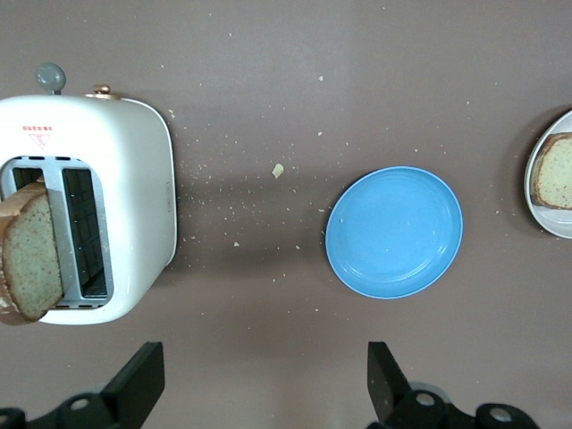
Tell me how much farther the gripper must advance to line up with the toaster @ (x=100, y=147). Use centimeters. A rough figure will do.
15 cm.

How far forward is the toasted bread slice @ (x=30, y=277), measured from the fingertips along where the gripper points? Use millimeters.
124 mm.

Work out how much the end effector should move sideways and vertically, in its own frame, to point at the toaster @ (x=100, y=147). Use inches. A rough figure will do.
Left: 6 in; up: 4 in.

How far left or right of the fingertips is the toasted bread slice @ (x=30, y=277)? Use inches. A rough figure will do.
Left: 8 in.

